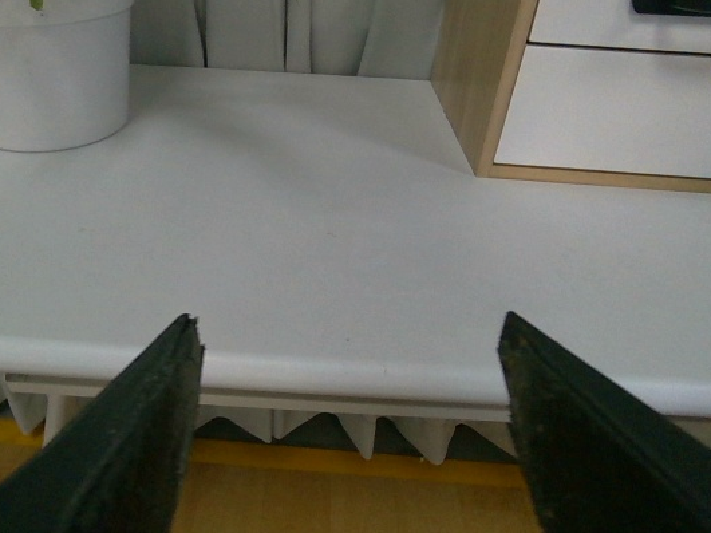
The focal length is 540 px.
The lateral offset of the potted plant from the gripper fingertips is 21.8 cm to the left.
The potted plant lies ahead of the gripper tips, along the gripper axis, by 35.8 cm.
